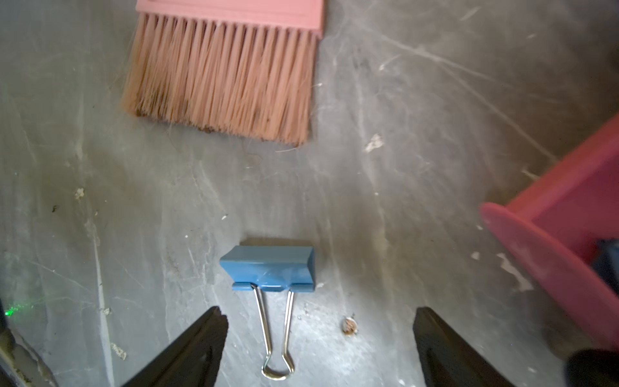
how much further forward from the gripper tips to the small broom at <222, 57>
1. 0.090 metres 2. 0.816 metres 3. 0.188 metres 4. 0.391 metres
1
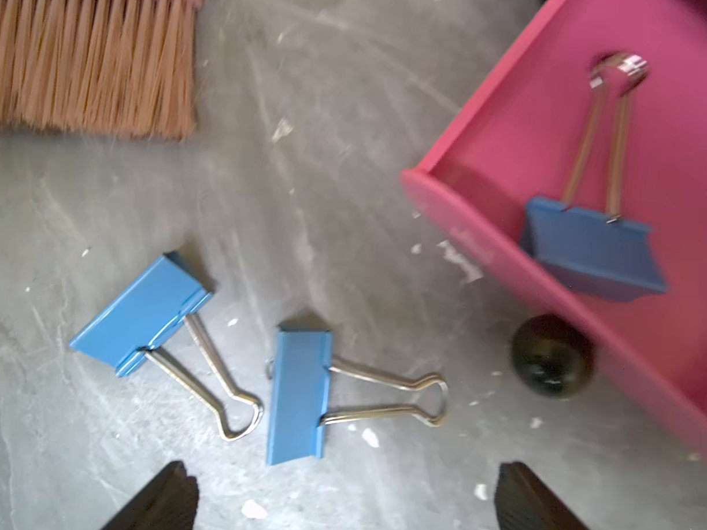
how much further forward from the gripper tips to the blue binder clip at <122, 338>
1. 0.073 metres 2. 0.146 metres 3. 0.036 metres 4. 0.295 metres
1
